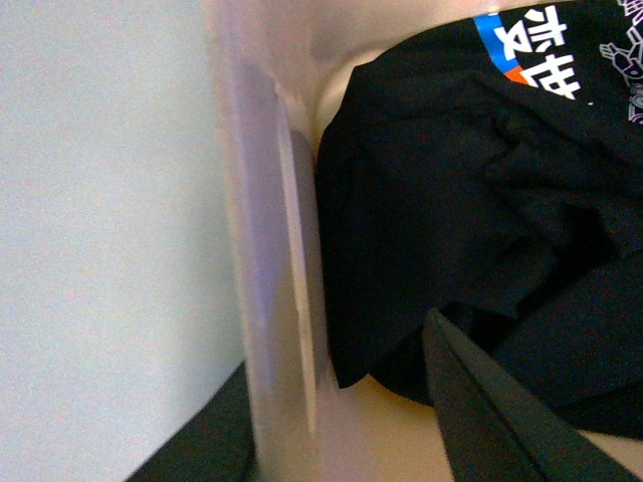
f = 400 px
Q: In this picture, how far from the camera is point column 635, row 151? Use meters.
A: 0.210 m
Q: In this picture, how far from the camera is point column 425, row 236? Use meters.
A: 0.207 m
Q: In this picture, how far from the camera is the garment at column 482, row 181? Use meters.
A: 0.221 m
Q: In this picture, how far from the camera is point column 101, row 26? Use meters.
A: 0.256 m
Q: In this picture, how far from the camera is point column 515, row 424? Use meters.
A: 0.066 m
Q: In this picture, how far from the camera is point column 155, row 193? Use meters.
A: 0.262 m
